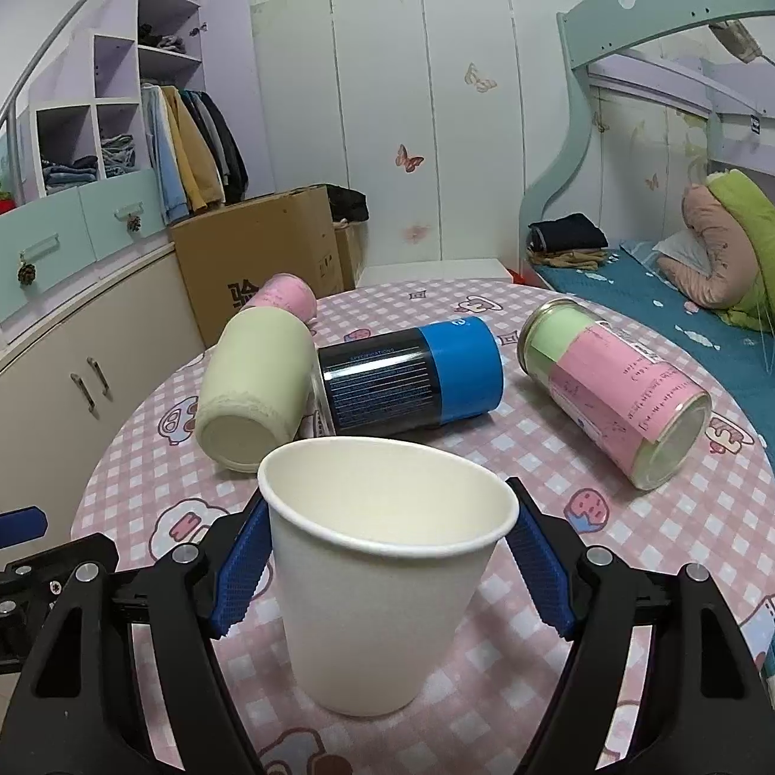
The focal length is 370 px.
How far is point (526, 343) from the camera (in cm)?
24.6
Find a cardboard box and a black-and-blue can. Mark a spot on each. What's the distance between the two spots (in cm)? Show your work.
Cardboard box: at (231, 248), depth ~ 94.1 cm
Black-and-blue can: at (439, 372), depth ~ 21.0 cm
Gap in the image plane ~ 61.9 cm
Depth gap = 94.1 - 21.0 = 73.1 cm
Distance = sqrt(gap in the image plane**2 + depth gap**2) = sqrt(61.9**2 + 73.1**2) = 95.8 cm
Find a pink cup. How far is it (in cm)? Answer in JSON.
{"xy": [287, 291], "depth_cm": 36.9}
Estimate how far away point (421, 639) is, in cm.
8.2
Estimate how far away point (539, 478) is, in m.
0.199
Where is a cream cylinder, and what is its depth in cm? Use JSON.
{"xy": [257, 380], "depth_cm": 20.5}
